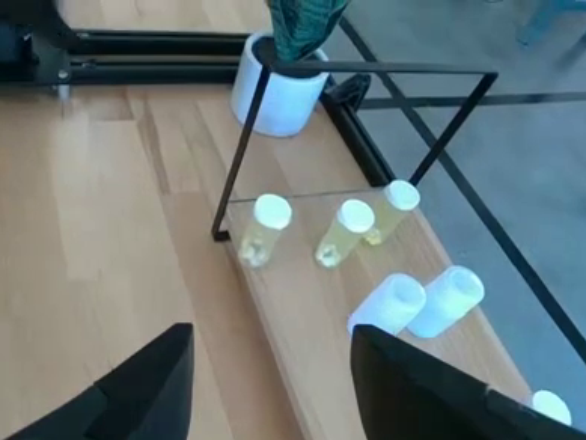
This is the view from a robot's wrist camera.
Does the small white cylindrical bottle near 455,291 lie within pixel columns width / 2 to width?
yes
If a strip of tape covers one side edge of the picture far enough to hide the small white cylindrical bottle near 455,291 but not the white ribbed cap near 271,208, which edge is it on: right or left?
right
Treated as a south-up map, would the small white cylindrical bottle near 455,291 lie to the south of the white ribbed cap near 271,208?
no
